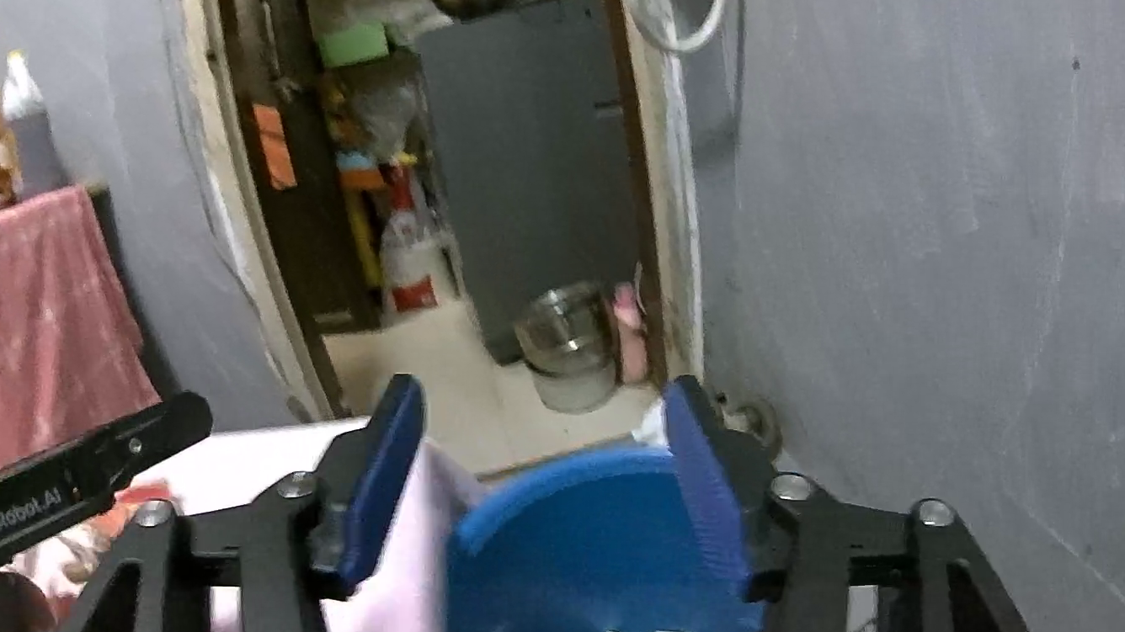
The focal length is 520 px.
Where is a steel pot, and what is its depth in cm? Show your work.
Position in the image: (567, 337)
Edges: (519, 342), (612, 319)
Span in pixels = sqrt((612 - 519)^2 + (342 - 319)^2) = 96 px
Real span: about 20.2 cm
Distance = focal length * real span / span in pixels = 520 * 20.2 / 96 = 109.4 cm
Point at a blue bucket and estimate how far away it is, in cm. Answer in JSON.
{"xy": [593, 539], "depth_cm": 40.9}
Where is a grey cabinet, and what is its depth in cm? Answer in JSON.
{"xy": [534, 161], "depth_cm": 118.2}
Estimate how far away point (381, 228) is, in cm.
173.8
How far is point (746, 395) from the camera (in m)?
0.967
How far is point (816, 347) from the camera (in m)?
0.720
